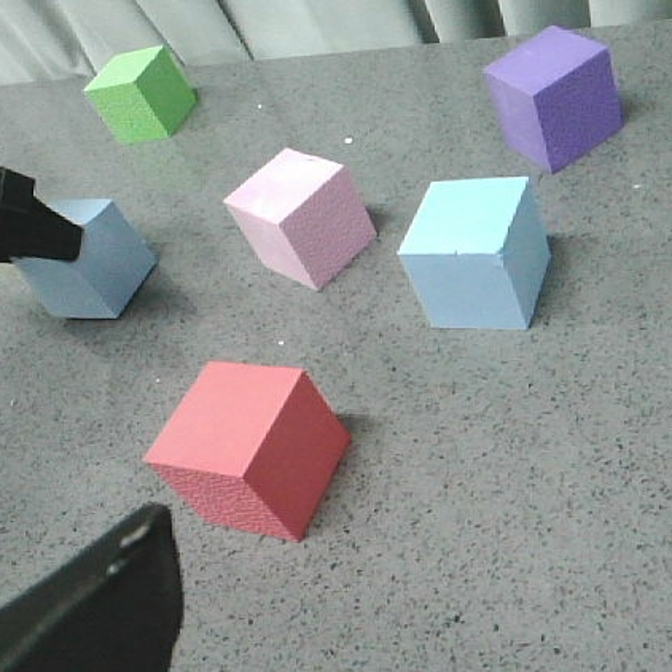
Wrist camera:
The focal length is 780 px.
gripper tip distance to the purple cube located at column 551, row 86 = 16 in
